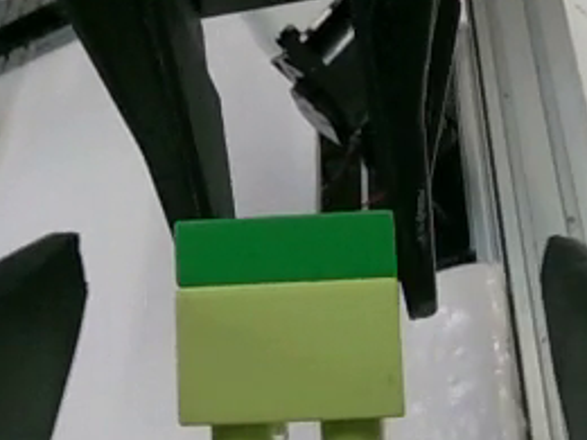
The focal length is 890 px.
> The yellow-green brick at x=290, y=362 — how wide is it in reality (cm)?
Approximately 1.8 centimeters.
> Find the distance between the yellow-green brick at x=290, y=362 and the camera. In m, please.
Approximately 0.123 meters.
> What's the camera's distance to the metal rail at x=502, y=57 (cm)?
Approximately 63.6 centimeters.
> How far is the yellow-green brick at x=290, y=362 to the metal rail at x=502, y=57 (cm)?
Approximately 53.5 centimeters.
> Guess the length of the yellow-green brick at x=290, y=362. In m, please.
Approximately 0.031 meters.
